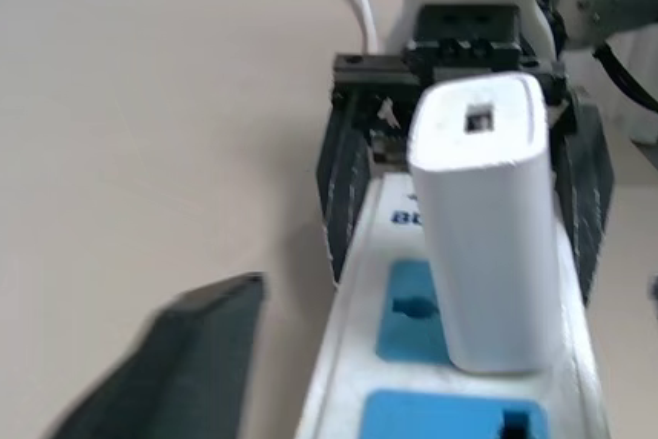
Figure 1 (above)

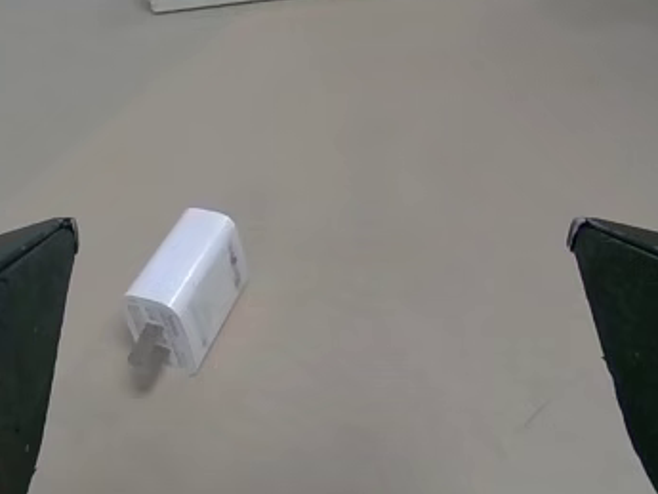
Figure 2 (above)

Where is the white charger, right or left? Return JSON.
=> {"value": "left"}
